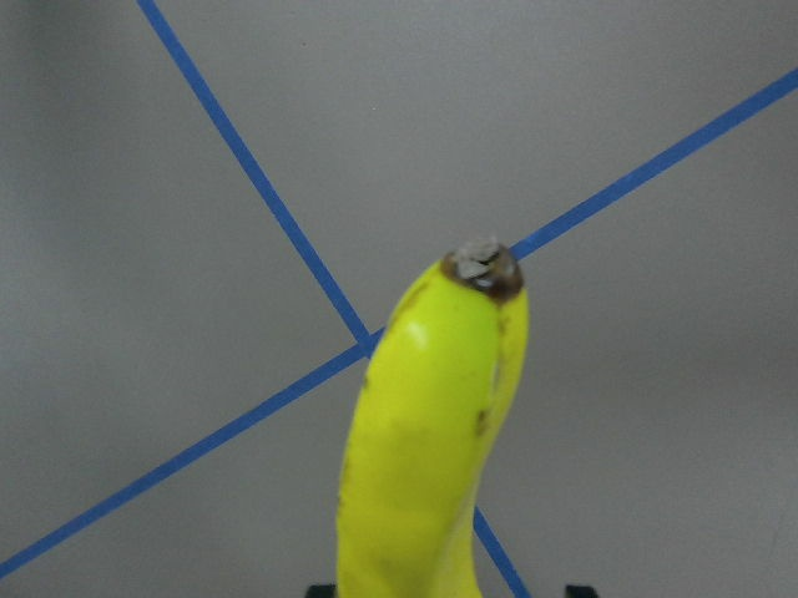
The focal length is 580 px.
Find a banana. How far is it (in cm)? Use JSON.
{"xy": [444, 368], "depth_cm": 11.0}
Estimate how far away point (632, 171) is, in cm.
34.7
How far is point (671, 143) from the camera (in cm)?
34.3
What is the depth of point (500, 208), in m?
0.361
